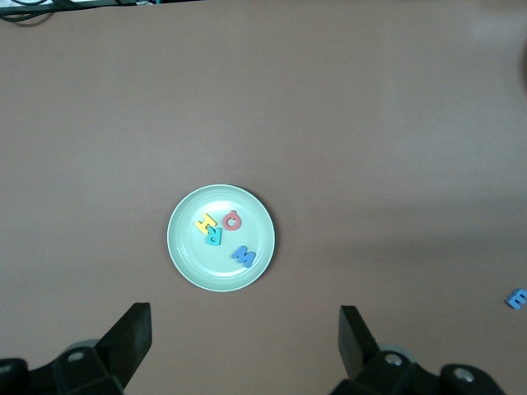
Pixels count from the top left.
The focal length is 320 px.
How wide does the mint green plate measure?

200 mm

